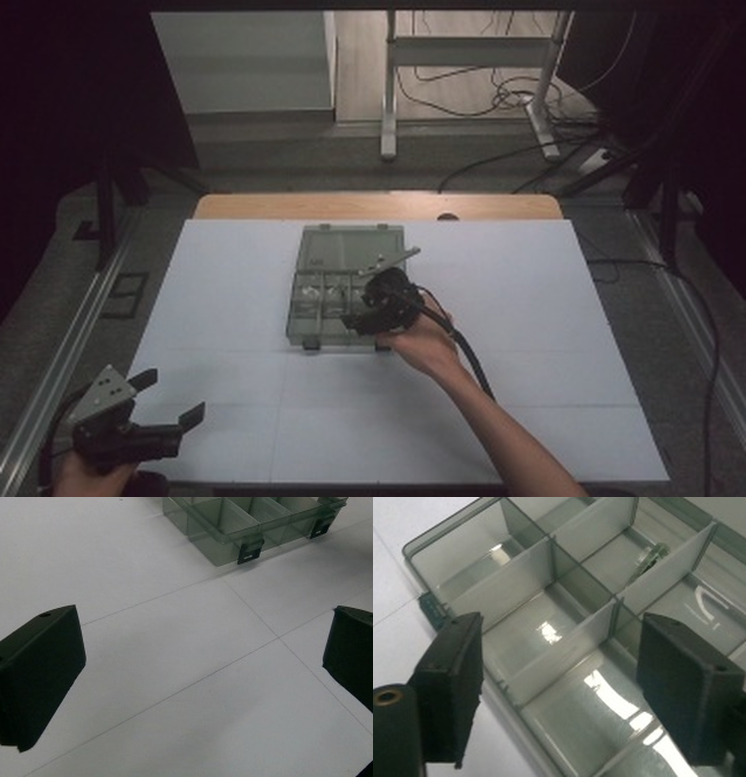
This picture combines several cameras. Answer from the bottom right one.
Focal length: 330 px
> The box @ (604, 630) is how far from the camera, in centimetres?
~16.7 centimetres.
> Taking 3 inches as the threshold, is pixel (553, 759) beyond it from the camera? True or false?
True.
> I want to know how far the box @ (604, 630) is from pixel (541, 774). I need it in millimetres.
~76 millimetres.
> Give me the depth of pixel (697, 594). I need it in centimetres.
~19.0 centimetres.
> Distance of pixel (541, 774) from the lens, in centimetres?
~15.9 centimetres.
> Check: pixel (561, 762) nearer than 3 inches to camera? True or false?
False.
